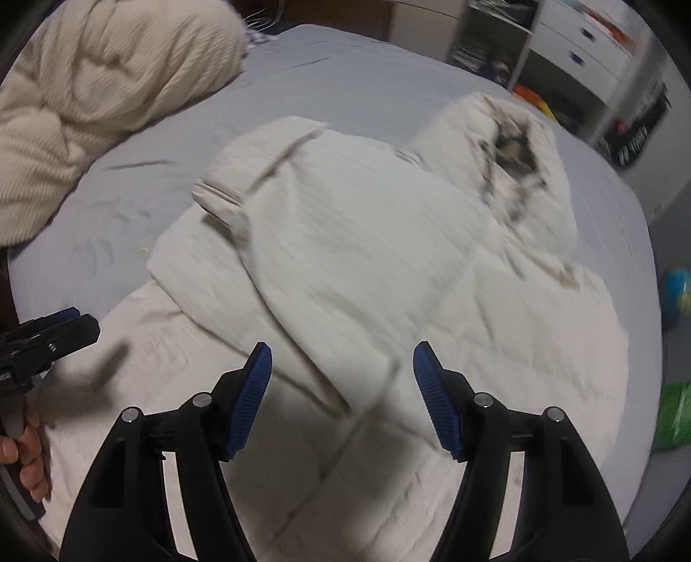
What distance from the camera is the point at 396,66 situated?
1.808 feet

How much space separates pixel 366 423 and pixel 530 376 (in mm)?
163

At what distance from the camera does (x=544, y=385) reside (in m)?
0.194

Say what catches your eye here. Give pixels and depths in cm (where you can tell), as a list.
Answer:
- blanket [108, 87]
- coat [388, 241]
- folded sleeve [268, 202]: 15.6 cm

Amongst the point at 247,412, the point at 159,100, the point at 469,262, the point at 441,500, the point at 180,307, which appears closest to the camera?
the point at 247,412

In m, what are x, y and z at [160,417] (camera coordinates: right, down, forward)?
(-0.063, 0.046, 0.064)

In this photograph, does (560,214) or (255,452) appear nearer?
(255,452)

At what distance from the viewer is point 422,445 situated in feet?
0.565

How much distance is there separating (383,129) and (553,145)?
29.7 centimetres

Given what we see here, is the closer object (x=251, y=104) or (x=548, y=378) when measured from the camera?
(x=548, y=378)

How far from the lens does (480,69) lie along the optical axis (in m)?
1.052

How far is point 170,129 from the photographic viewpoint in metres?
0.358

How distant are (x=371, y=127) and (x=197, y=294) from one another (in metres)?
0.341

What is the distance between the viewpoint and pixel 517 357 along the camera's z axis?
8.20 inches

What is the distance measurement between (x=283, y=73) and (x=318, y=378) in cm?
67.3

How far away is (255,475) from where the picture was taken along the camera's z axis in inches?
5.72

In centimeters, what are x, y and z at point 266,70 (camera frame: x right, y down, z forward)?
(-21.2, -55.2, 51.6)

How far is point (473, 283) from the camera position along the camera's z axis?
241mm
